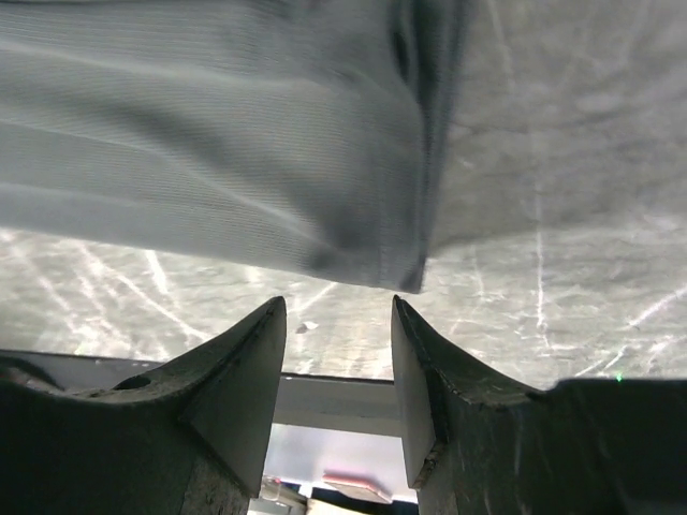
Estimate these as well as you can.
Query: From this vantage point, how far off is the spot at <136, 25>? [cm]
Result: ~10.0 cm
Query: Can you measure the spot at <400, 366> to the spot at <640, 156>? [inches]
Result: ~3.4 in
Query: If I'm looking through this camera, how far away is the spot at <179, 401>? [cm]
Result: ~6.3 cm
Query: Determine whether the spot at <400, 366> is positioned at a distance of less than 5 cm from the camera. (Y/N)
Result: N
